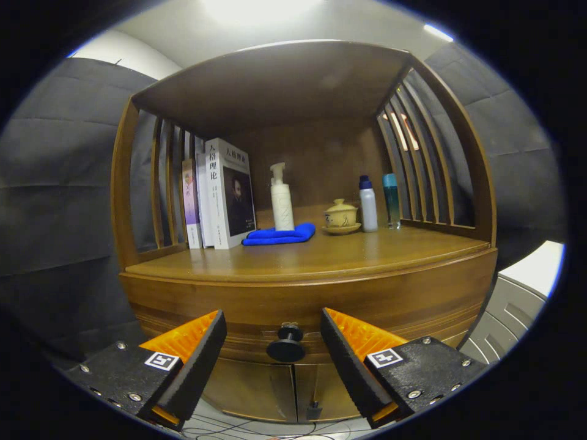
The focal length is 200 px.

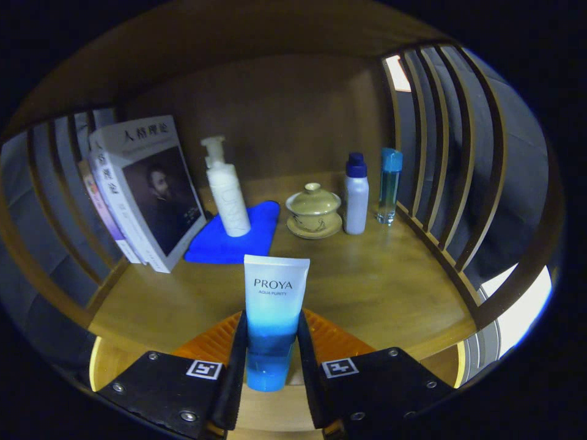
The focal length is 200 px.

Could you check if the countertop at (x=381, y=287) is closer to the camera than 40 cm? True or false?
True

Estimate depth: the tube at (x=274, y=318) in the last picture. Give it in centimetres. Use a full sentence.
The tube at (x=274, y=318) in the last picture sits 10.7 cm from the camera.

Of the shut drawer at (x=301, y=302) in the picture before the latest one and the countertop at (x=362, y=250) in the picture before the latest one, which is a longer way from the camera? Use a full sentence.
Between the shut drawer at (x=301, y=302) in the picture before the latest one and the countertop at (x=362, y=250) in the picture before the latest one, the greater distance from the camera belongs to the countertop.

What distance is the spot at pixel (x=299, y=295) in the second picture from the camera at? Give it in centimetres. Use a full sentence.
Looking through the camera, the spot at pixel (x=299, y=295) in the second picture is about 10.7 cm away.

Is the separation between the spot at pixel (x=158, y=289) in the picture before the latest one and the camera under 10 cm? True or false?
False

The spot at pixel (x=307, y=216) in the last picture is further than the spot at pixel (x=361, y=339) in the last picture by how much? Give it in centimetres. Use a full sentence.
Depth-wise, the spot at pixel (x=307, y=216) in the last picture exceeds the spot at pixel (x=361, y=339) in the last picture by 12.7 cm.

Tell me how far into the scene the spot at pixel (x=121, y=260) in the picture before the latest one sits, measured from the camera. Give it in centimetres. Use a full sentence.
The photo places the spot at pixel (x=121, y=260) in the picture before the latest one at a depth of 23.3 cm.

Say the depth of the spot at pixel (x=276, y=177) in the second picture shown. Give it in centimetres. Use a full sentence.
The z-distance from the camera to the spot at pixel (x=276, y=177) in the second picture shown is 38.5 cm.

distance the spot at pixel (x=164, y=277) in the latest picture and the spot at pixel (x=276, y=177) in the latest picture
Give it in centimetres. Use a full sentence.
The spot at pixel (x=164, y=277) in the latest picture and the spot at pixel (x=276, y=177) in the latest picture are 29.3 cm apart.

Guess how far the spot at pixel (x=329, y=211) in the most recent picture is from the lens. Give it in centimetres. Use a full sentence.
The spot at pixel (x=329, y=211) in the most recent picture has a depth from the camera of 28.3 cm.

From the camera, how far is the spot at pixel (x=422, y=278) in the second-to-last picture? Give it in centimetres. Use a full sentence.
The depth at the spot at pixel (x=422, y=278) in the second-to-last picture is 17.4 cm.

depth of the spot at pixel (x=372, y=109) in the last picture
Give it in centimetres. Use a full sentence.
The depth of the spot at pixel (x=372, y=109) in the last picture is 30.3 cm.

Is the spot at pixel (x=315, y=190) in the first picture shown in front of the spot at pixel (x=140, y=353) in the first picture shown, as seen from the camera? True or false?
False

